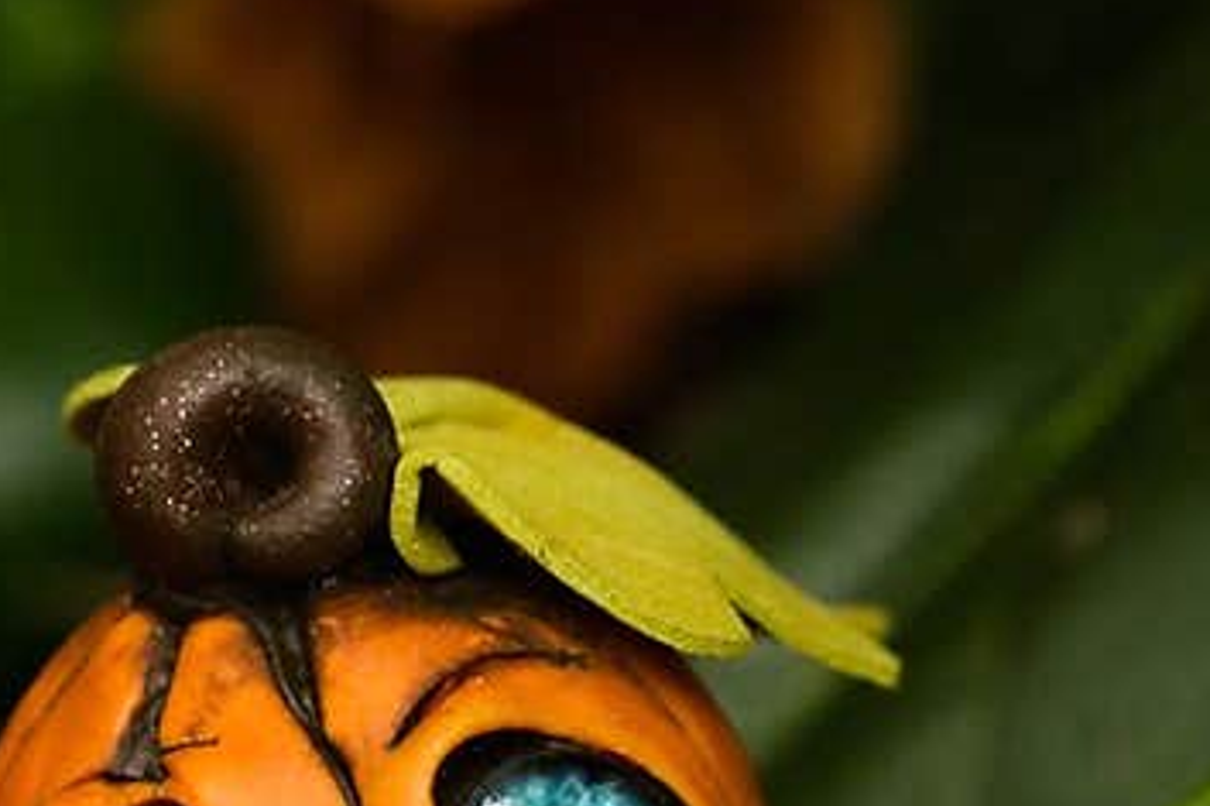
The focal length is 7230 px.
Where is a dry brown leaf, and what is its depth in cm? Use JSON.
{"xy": [529, 128], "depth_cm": 39.0}
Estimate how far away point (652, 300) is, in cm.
38.5
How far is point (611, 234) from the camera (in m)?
0.387
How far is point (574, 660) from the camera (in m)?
0.243
